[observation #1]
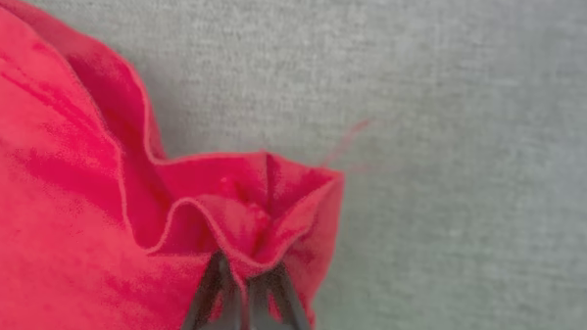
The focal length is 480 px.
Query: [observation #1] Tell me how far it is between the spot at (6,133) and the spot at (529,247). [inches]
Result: 5.4 inches
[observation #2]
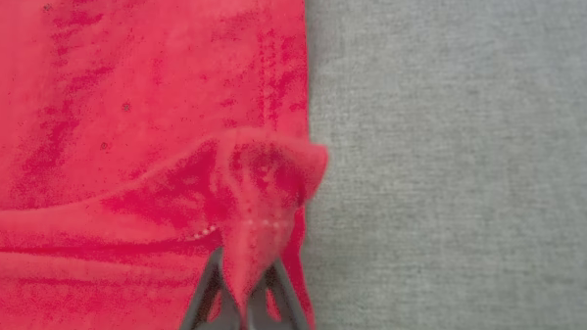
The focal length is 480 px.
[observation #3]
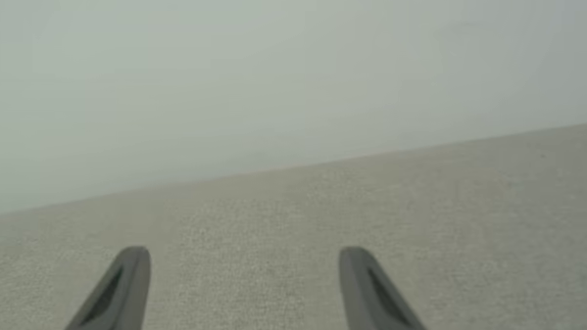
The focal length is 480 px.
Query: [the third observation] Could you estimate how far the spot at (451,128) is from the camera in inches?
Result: 25.7 inches
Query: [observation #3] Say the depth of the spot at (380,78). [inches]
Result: 24.7 inches
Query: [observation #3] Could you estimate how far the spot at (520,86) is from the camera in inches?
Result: 24.6 inches
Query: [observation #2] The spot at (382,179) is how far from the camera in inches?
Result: 6.5 inches
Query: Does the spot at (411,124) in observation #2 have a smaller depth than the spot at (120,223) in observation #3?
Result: Yes
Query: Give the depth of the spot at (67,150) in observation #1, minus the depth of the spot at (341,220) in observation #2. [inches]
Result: -1.5 inches
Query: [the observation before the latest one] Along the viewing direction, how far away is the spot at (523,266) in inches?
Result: 5.8 inches
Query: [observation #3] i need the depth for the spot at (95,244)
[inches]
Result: 16.9 inches
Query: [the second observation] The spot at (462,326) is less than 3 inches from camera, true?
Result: No
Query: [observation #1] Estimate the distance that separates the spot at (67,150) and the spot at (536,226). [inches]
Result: 4.7 inches
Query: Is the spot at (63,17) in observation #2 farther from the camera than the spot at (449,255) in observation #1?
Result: Yes
